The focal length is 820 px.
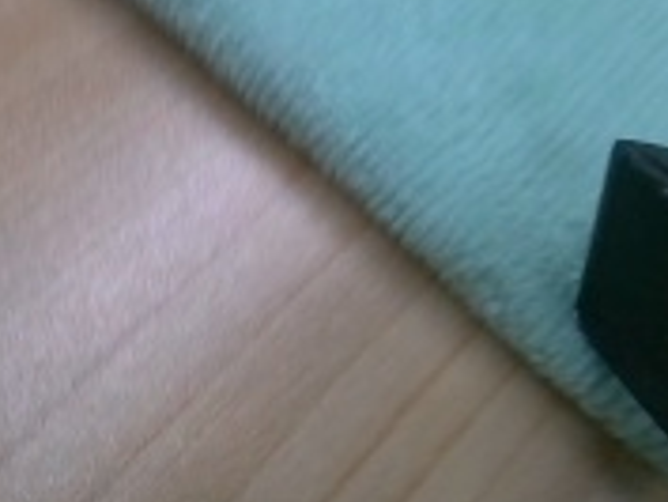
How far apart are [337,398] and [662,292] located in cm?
3.9

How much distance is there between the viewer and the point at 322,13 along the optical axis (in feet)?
0.403

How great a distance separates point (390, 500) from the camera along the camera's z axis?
105 millimetres

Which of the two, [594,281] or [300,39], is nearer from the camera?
[594,281]

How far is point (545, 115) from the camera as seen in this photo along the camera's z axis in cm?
11.5

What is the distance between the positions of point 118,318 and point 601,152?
6.5cm

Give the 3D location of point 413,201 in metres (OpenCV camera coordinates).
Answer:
(0.010, -0.007, 0.116)

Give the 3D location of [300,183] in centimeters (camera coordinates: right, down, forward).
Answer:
(-0.5, -1.0, 11.6)

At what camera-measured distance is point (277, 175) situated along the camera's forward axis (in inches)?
4.57

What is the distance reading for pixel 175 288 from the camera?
108 mm

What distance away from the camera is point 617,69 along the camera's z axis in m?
0.127

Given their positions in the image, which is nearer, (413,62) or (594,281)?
(594,281)

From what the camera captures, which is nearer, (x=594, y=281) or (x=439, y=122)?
(x=594, y=281)

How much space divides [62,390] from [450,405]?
4.9cm

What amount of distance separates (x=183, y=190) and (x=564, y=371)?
5.4 cm

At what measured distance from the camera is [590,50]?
0.429ft

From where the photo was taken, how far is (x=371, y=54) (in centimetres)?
12.2

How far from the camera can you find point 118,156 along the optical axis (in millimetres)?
112

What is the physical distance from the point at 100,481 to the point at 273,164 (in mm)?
49

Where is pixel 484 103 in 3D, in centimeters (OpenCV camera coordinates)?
(2.1, -2.1, 12.4)
